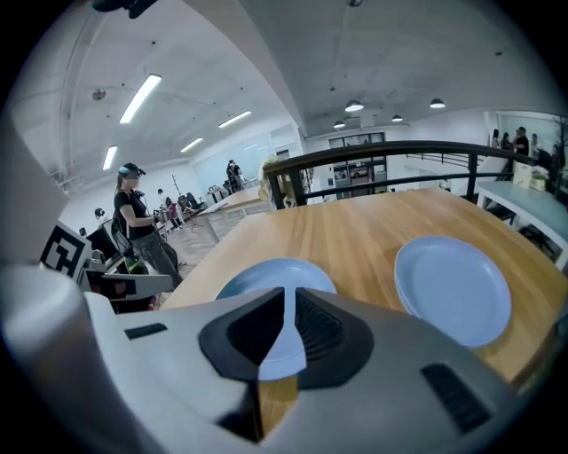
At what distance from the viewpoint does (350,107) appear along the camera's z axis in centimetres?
276.8

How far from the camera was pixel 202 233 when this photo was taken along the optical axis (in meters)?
3.54

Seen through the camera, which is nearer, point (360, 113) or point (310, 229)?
point (310, 229)

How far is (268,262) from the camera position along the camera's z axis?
12.79 inches

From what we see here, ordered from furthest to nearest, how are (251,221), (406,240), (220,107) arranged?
1. (220,107)
2. (251,221)
3. (406,240)

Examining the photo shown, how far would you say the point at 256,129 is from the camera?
4.26 meters

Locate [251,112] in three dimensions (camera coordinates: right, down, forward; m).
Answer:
(-1.310, -4.002, 3.803)

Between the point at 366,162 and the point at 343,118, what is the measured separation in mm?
2384

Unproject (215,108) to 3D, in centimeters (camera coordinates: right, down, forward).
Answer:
(-241.3, -383.1, 321.6)

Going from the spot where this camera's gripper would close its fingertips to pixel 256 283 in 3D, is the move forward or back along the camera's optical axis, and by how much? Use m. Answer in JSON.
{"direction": "forward", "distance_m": 0.192}

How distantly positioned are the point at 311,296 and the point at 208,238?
12.249 feet

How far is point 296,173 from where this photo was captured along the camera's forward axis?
2.531ft

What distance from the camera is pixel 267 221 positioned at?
25.97 inches

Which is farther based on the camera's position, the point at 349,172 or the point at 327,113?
the point at 349,172

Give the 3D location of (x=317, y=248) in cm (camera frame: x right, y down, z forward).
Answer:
(8.3, 6.9, 37.4)

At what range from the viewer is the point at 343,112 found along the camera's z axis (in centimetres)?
437.7

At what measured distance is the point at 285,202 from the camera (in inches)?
37.76

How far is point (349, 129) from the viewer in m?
5.10

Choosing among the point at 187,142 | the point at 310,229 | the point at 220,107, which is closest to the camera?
the point at 310,229

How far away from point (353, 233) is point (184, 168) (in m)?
7.29

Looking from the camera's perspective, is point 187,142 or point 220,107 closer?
point 220,107

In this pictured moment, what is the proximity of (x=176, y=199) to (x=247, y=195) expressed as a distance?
5314mm

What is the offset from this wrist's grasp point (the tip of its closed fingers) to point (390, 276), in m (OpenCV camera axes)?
(0.217, 0.053, 0.118)

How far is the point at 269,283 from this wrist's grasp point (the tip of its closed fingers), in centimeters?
21.0

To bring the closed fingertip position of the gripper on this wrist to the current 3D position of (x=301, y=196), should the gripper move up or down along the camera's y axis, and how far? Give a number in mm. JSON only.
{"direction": "up", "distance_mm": 235}

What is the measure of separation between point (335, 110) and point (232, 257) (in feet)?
21.12

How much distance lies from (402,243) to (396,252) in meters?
0.04
